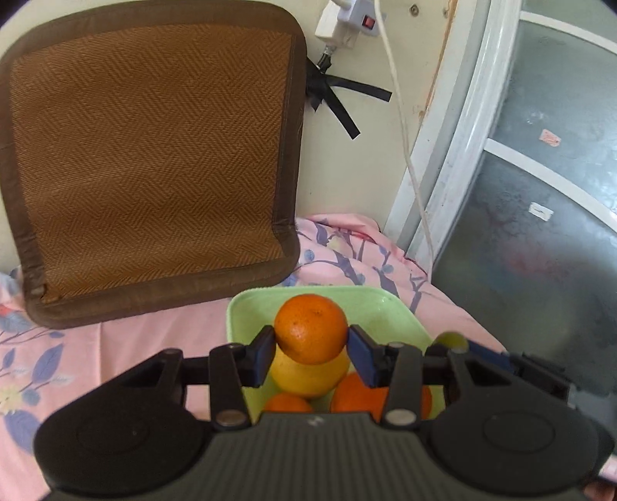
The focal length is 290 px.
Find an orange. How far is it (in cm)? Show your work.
Location: (309, 324)
Endpoints: (274, 329), (347, 329)
Apparent size = 347 - 274 = 73 px
True size ≈ 3.7 cm
Distance = focal length × true size / apparent size = 290 × 3.7 / 73 = 14.7 cm
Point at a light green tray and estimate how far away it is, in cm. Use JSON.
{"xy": [376, 310], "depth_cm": 29.4}
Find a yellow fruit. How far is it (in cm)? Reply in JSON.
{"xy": [307, 381], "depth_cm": 18.8}
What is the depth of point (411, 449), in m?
0.047
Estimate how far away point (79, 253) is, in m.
0.258
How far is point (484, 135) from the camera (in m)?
0.386
